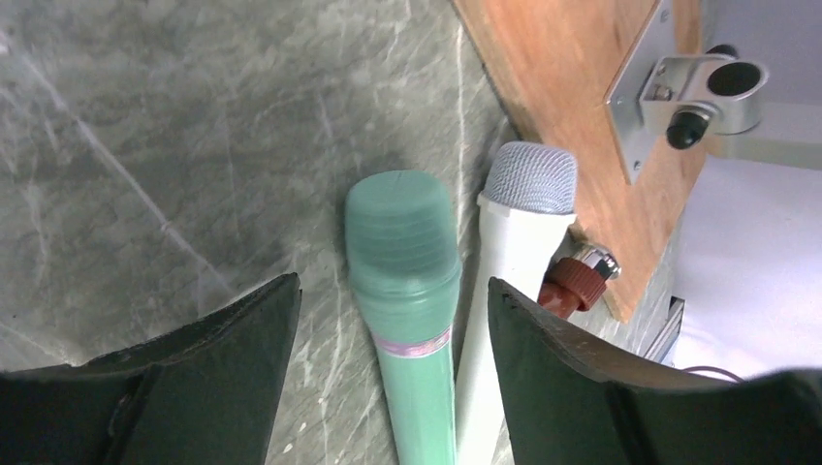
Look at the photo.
1. A tray lid slides in from the camera's right side. Which is hidden first: the white microphone near column 526, row 198 or the green microphone near column 400, row 225?
the white microphone
2. If the white microphone near column 526, row 198 were exchanged with the green microphone near column 400, row 225, would the white microphone near column 526, row 198 have to travel rightward in the camera's view?
no
